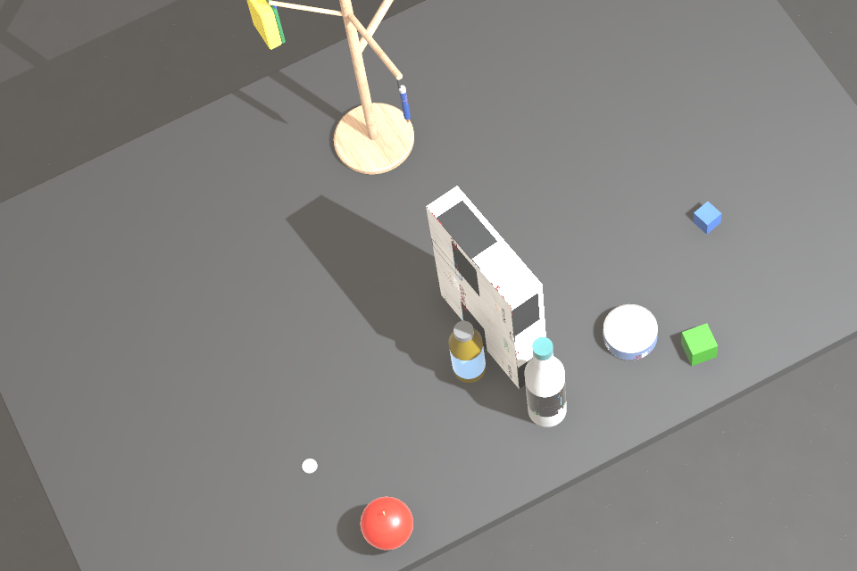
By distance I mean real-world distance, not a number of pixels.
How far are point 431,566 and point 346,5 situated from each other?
1.220 metres

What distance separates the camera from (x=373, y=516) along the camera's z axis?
2.893 m

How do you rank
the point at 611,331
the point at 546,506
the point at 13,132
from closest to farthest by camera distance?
the point at 611,331 < the point at 546,506 < the point at 13,132

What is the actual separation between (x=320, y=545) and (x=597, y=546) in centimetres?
85.9

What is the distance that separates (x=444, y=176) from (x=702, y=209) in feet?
1.412

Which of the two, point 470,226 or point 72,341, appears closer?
point 470,226

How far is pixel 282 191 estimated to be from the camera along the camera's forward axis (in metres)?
3.243

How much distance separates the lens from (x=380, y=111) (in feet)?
10.763

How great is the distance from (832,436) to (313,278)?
114.8 cm

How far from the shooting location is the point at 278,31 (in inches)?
117.19

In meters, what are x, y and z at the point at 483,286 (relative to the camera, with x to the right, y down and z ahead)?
(0.080, 0.002, 2.853)

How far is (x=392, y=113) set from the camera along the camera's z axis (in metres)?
3.277

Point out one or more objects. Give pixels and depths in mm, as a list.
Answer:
- sponge (267, 22): 2941 mm
- bottle (467, 352): 2965 mm

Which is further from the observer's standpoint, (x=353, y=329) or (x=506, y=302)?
(x=353, y=329)

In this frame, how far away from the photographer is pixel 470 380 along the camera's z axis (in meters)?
3.048

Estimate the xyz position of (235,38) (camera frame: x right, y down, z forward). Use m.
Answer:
(-0.422, -0.539, 4.254)

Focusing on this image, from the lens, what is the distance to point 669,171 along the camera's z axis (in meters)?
3.198

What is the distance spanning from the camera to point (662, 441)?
374.4 centimetres
